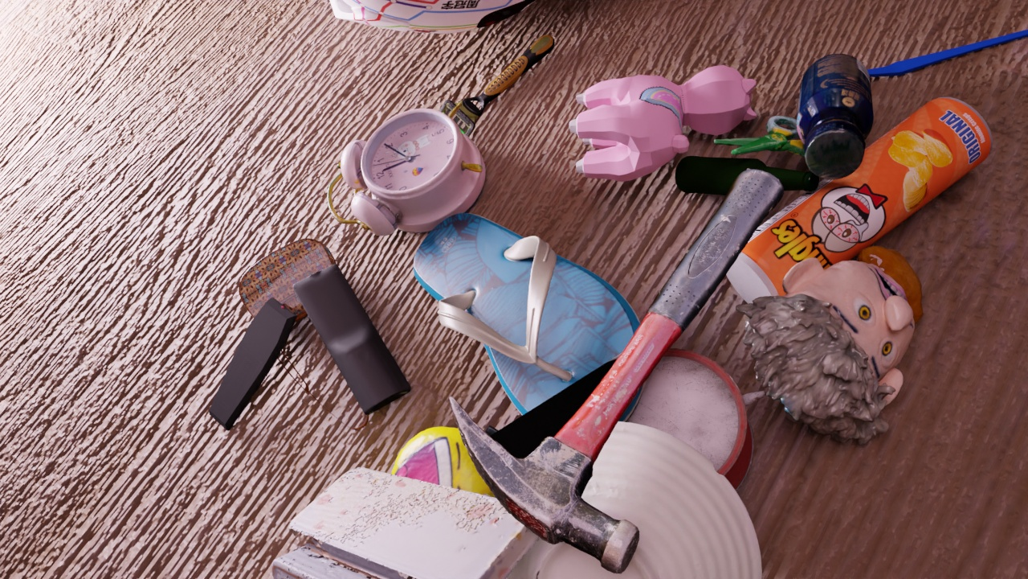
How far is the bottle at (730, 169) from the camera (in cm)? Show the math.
Edges: (675, 174), (819, 180)
Actual span across the view ≈ 11.9 cm
Apparent span = √((819 - 675)² + (180 - 174)²) = 144 px
Focal length ≈ 740 px
Depth = focal length × actual span / apparent span = 740 × 11.9 / 144 = 61.2 cm
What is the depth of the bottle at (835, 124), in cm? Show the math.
Edges: (835, 53), (835, 179)
Actual span across the view ≈ 10.0 cm
Apparent span = 179 - 53 = 126 px
Depth = focal length × actual span / apparent span = 740 × 10.0 / 126 = 58.7 cm
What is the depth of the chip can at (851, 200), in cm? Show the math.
Edges: (737, 292), (979, 114)
Actual span across the view ≈ 23.4 cm
Apparent span = √((979 - 737)² + (292 - 114)²) = 300 px
Depth = focal length × actual span / apparent span = 740 × 23.4 / 300 = 57.7 cm
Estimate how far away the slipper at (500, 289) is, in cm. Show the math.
Edges: (460, 212), (586, 374)
Actual span across the view ≈ 16.3 cm
Apparent span = √((586 - 460)² + (374 - 212)²) = 205 px
Depth = focal length × actual span / apparent span = 740 × 16.3 / 205 = 58.8 cm
